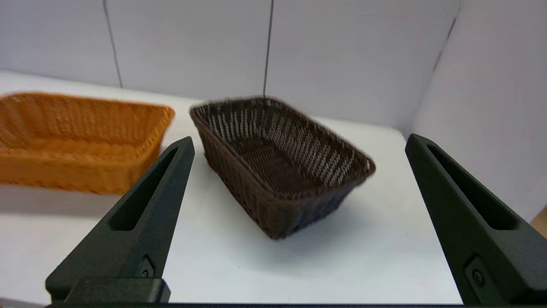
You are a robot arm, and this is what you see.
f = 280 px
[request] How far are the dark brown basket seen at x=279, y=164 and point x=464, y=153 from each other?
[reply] 0.364 meters
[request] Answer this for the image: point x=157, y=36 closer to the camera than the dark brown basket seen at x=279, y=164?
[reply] no
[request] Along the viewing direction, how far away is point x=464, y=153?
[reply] 0.511 meters
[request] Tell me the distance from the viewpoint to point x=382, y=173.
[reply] 0.558 meters
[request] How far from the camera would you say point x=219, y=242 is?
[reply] 0.381 meters
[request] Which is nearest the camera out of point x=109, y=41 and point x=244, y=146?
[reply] point x=244, y=146
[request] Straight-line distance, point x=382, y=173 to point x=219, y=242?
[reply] 0.373 meters
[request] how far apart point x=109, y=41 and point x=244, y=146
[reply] 0.466 meters
